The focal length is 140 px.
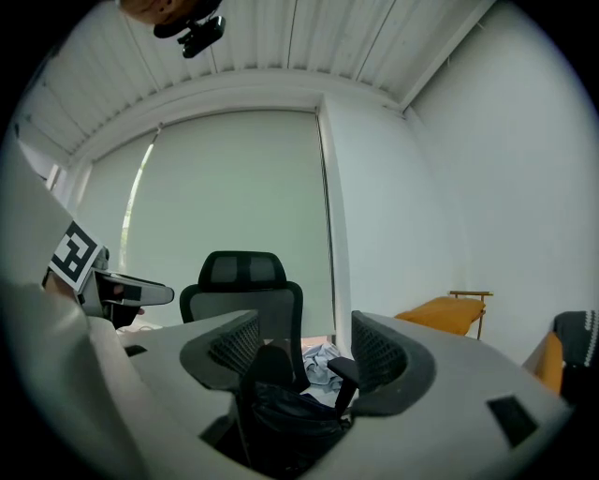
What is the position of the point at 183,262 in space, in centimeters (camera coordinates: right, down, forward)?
(-82.4, 15.9, 82.3)

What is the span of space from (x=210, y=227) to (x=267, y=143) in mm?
826

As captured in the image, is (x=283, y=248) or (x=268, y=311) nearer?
(x=268, y=311)

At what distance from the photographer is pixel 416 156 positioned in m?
1.032

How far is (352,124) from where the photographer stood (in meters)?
0.949

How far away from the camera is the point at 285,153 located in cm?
106.0

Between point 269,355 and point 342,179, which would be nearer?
point 269,355

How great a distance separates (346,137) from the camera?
90.3cm

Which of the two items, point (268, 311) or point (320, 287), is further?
point (320, 287)

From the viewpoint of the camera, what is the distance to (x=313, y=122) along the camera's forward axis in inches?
45.96

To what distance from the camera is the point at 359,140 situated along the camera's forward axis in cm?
92.1

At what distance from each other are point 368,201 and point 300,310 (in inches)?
29.36

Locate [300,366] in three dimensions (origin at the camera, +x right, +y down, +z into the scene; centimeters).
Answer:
(0.0, 57.4, 52.1)

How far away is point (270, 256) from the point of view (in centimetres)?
65.5

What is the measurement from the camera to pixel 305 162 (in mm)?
1070

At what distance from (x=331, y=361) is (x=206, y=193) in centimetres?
125.5

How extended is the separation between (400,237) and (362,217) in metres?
0.309

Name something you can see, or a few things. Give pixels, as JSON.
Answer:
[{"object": "crumpled black bag", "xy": [280, 412]}]
